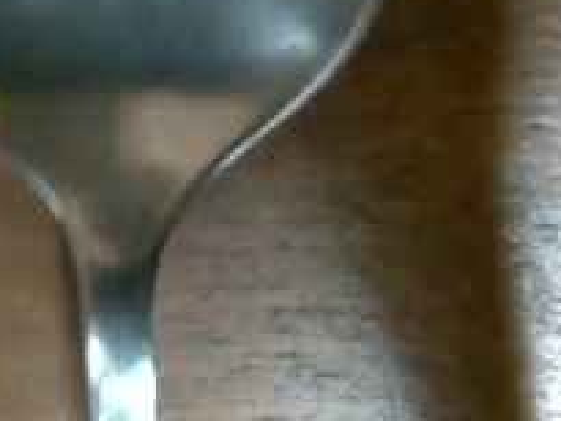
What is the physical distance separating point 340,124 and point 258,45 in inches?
0.46

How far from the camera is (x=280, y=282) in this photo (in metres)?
0.082

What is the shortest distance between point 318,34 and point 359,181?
0.051 ft

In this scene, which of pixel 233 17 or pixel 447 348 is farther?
pixel 447 348

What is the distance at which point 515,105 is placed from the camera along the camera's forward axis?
74 millimetres

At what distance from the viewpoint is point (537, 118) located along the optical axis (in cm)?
7.5

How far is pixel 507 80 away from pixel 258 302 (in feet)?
0.096

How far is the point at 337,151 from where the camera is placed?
0.247 ft

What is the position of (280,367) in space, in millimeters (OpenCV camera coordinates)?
(0, 15, 87)

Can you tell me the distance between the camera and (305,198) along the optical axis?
7.7 centimetres

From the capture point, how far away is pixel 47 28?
0.063 metres

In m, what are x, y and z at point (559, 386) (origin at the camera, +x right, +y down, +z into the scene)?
(0.027, 0.017, 0.091)

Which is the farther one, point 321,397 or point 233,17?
point 321,397

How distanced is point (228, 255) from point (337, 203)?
11 millimetres

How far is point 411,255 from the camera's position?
81mm

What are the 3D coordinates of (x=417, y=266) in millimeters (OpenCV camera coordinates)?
(12, 5, 82)

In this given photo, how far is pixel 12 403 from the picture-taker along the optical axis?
87mm

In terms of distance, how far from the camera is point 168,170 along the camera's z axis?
0.071 m

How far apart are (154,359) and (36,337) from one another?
0.038ft

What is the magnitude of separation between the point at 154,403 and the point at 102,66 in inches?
1.47
